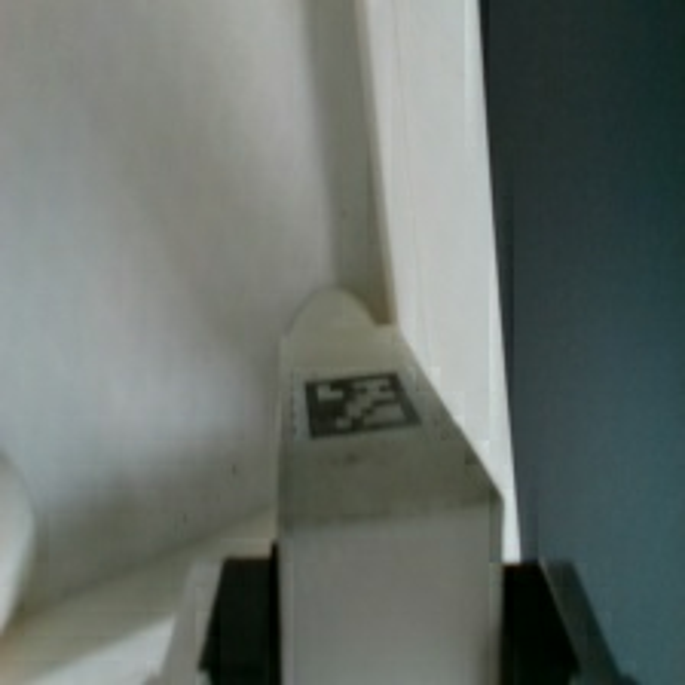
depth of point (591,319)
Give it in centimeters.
Point (591,319) sits about 16.2 cm away.
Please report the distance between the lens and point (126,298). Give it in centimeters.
Approximately 14.6 cm.
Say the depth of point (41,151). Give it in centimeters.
Estimated at 13.9 cm.
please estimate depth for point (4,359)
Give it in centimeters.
Roughly 14.5 cm.
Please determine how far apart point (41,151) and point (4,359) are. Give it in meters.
Best guess: 0.038 m.
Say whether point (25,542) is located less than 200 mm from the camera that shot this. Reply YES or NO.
YES
